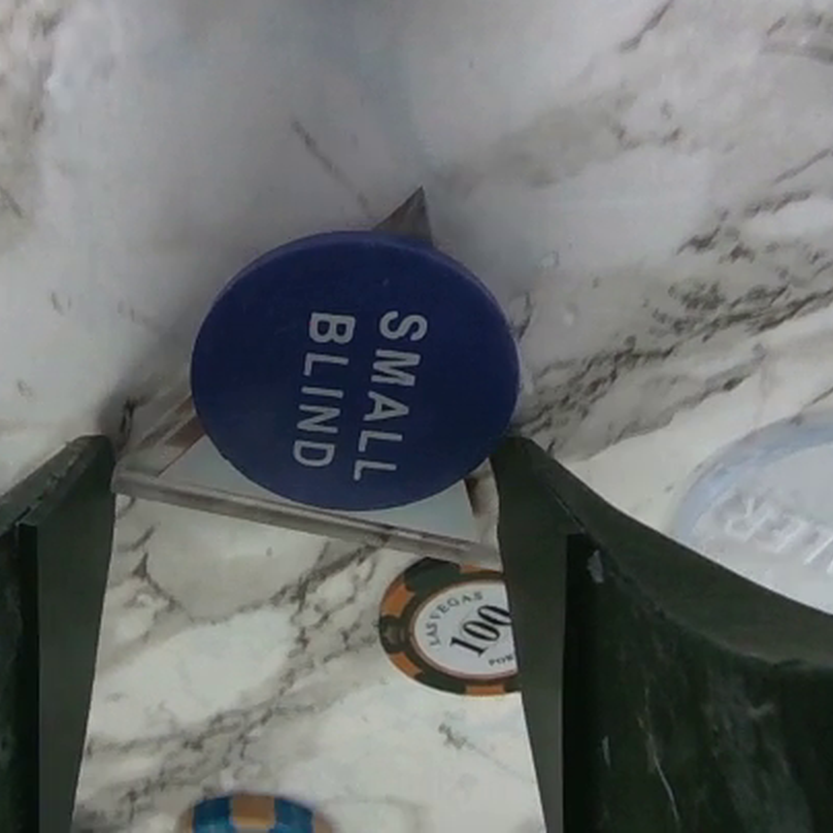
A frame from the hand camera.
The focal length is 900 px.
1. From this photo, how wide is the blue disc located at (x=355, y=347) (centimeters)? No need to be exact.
About 4 cm
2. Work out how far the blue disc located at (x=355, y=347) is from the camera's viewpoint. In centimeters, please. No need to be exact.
About 12 cm
